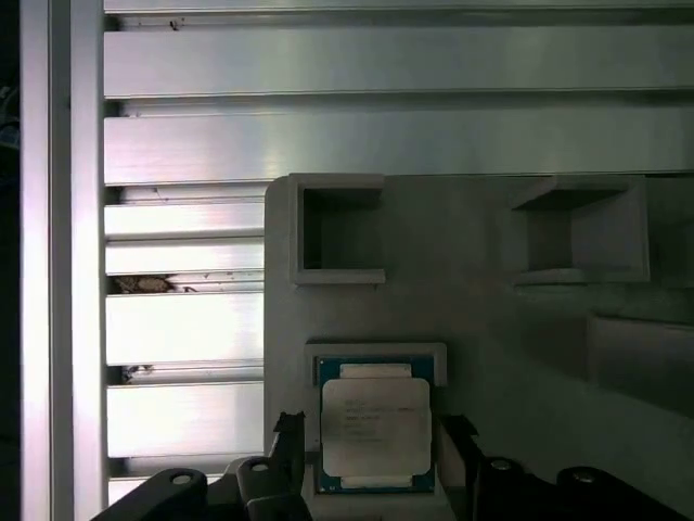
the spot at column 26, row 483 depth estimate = 18.3 cm
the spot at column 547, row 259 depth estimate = 18.7 cm
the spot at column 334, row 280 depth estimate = 14.8 cm
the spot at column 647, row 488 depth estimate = 18.7 cm
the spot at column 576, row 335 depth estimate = 18.7 cm
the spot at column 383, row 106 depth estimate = 19.7 cm
